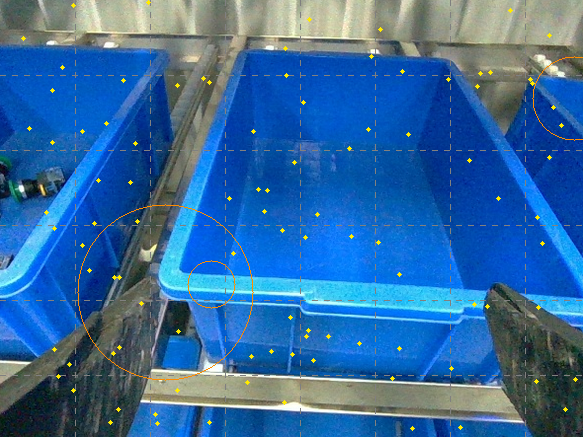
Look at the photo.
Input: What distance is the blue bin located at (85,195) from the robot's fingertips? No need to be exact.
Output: 364 millimeters
